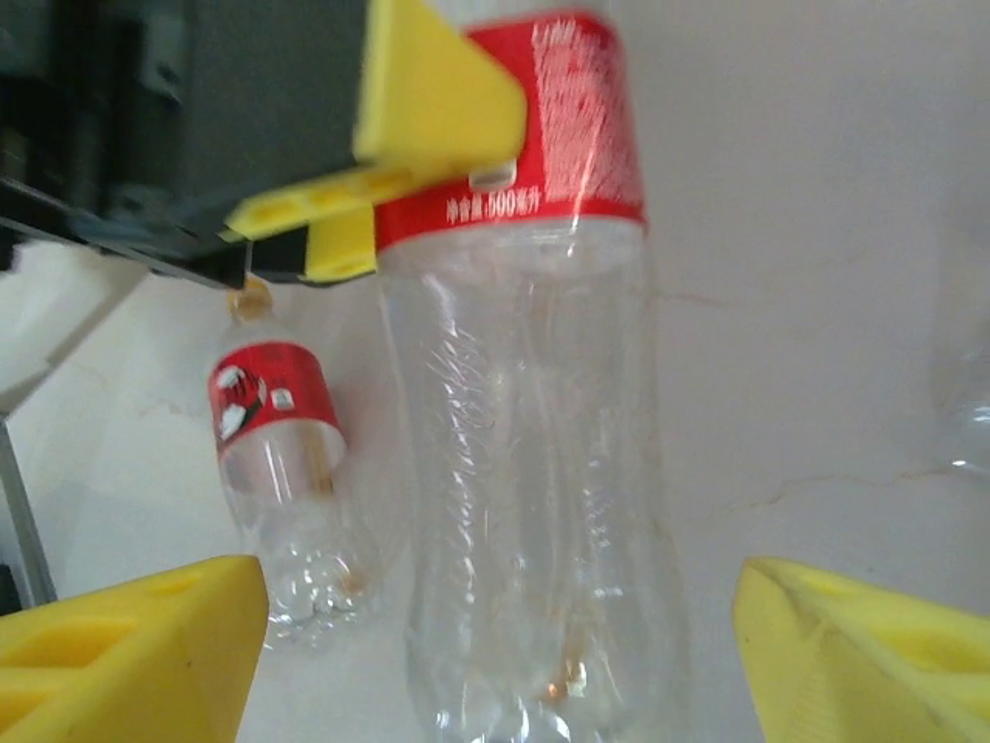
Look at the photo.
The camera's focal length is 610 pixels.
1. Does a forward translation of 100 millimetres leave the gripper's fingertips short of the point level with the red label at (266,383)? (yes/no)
yes
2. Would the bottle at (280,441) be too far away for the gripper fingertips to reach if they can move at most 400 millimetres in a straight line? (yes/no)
no
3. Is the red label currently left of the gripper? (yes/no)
yes
